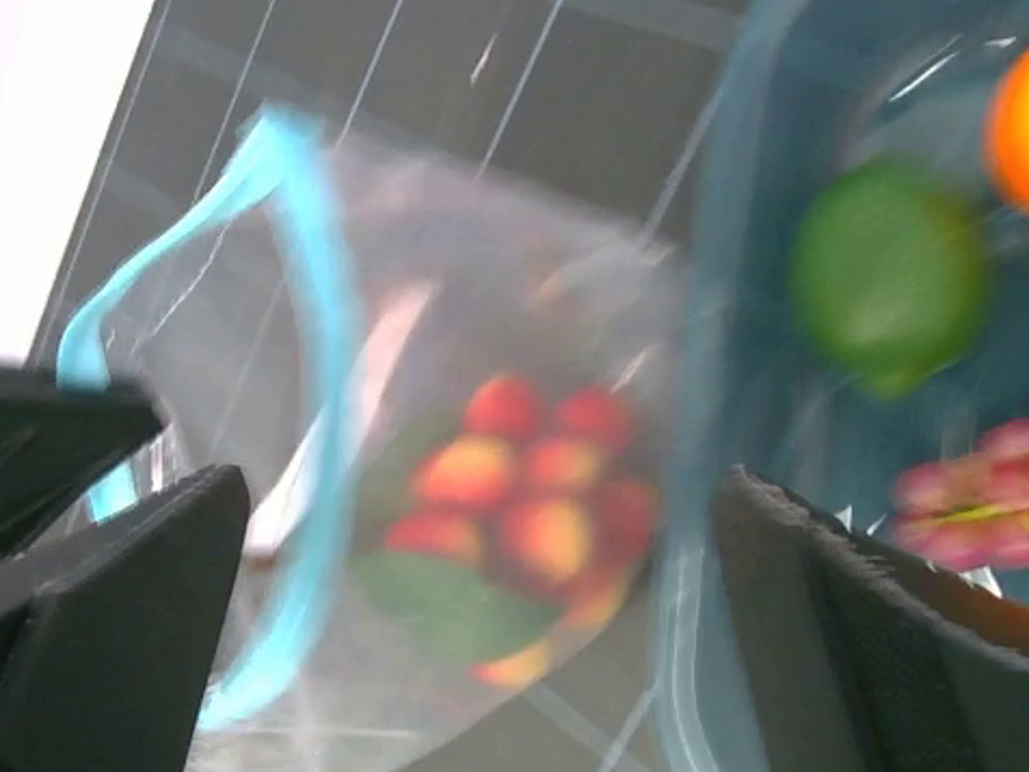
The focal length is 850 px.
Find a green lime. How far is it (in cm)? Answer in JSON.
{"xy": [889, 258], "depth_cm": 29.7}
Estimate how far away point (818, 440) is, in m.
0.36
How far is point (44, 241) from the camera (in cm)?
65.9
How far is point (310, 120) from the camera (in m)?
0.52
